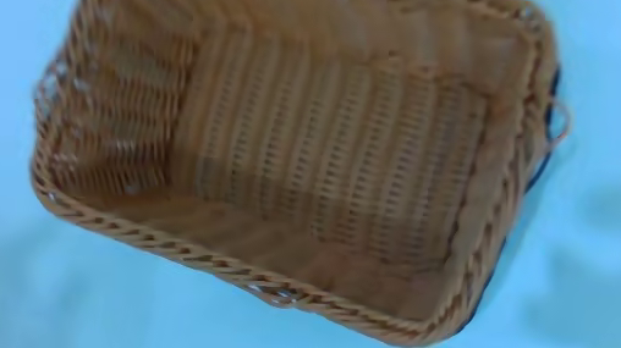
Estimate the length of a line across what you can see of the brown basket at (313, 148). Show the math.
True size ≈ 31.7 cm
Edge pixels: (63, 40), (524, 192)
Apparent size = √((524 − 63)² + (192 − 40)²) = 485 px
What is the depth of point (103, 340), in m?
0.63
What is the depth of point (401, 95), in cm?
55.0
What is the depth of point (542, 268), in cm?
53.7
